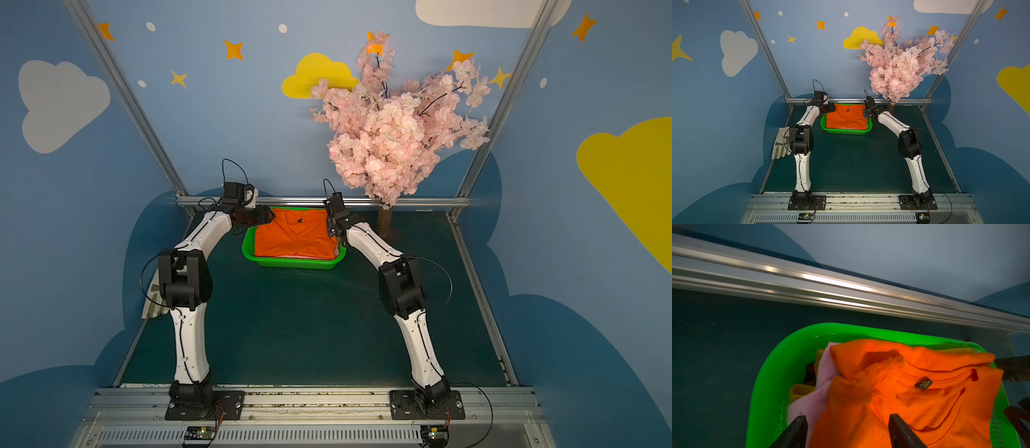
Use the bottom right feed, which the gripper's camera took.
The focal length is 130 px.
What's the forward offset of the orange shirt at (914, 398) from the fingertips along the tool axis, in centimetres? 5.8 centimetres
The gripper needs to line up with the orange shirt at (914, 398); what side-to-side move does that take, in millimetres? Right 90 millimetres
